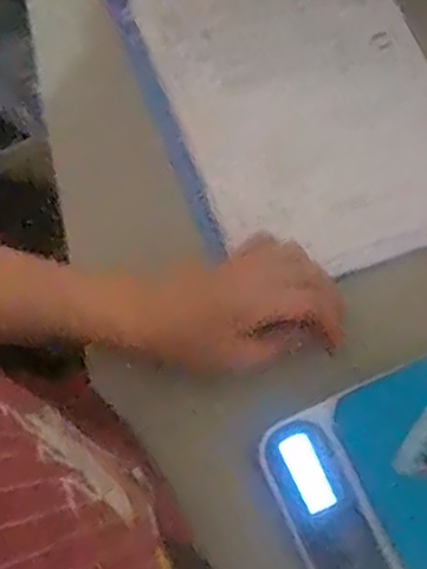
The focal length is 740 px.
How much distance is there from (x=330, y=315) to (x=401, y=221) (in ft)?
0.36

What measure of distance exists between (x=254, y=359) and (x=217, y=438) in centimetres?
6.1

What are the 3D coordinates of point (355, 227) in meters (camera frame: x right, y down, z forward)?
(0.110, -0.043, 0.571)

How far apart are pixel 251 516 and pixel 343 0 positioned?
42.8 cm

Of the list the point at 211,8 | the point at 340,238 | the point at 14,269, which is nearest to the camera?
the point at 14,269

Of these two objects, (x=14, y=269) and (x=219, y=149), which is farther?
(x=219, y=149)

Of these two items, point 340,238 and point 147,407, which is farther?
point 340,238

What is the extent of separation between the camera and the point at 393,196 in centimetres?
57.6

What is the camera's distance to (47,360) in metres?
0.47

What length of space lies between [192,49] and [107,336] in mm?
269

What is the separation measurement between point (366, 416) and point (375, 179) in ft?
0.62

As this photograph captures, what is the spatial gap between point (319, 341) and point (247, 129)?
0.19 meters

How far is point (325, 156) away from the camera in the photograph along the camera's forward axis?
0.58 meters

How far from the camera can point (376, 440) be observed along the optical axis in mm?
502

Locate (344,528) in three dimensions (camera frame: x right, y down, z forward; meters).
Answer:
(0.090, 0.167, 0.492)

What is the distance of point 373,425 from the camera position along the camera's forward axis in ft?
1.66

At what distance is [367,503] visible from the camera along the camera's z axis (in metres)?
0.49

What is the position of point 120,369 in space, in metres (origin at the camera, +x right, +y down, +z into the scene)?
(-0.062, 0.057, 0.494)

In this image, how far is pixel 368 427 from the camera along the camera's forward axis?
1.655 ft

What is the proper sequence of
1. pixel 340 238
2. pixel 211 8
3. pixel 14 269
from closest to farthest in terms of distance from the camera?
pixel 14 269, pixel 340 238, pixel 211 8

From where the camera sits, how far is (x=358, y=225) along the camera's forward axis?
57.1cm

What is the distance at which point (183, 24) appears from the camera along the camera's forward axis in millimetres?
631

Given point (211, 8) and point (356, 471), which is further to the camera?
point (211, 8)
